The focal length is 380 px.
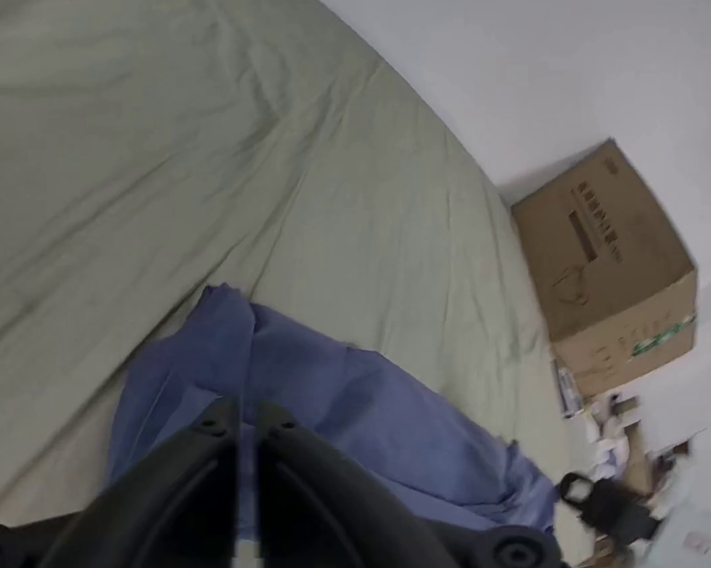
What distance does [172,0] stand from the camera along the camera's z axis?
33.6 centimetres

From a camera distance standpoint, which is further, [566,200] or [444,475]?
[566,200]

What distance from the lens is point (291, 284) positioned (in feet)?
0.967

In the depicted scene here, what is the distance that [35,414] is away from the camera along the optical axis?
0.120 metres

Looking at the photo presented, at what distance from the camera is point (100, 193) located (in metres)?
0.188

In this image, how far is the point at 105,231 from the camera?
0.182 meters

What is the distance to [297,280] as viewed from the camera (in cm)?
30.2

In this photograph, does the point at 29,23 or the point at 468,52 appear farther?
the point at 468,52

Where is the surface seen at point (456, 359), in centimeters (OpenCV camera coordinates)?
(13.1, 9.6, 47.9)

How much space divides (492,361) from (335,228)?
360mm

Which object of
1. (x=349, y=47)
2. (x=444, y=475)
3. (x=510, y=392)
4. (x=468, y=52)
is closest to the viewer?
(x=444, y=475)

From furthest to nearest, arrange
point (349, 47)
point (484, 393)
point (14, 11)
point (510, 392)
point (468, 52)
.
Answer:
point (468, 52)
point (349, 47)
point (510, 392)
point (484, 393)
point (14, 11)

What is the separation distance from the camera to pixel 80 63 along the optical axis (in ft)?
0.673

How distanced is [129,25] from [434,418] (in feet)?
1.605

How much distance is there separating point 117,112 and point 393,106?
643 mm

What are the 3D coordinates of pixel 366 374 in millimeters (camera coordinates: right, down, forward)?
(10, 71, 297)

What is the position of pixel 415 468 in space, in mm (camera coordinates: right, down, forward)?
(59, 160, 312)

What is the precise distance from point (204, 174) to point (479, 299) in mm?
505

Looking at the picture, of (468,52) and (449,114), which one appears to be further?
(449,114)

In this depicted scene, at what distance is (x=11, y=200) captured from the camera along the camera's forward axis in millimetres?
139

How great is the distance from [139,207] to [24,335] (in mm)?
113

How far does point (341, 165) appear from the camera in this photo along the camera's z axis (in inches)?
17.61

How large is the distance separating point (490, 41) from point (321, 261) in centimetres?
101.6
